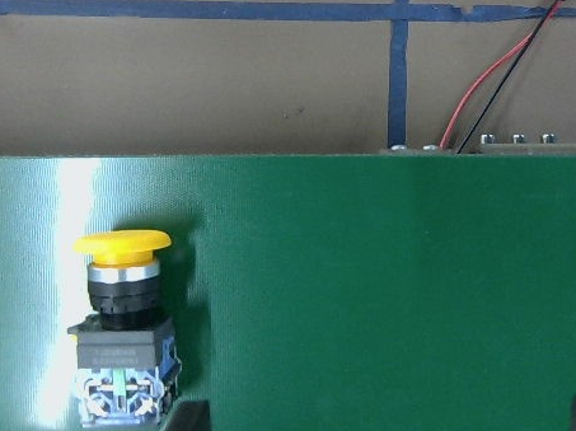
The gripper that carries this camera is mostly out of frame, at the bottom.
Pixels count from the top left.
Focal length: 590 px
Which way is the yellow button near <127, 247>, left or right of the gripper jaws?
left
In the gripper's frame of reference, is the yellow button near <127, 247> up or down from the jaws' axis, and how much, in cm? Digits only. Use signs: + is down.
-2.7
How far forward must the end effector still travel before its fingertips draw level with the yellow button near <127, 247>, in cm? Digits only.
9.4
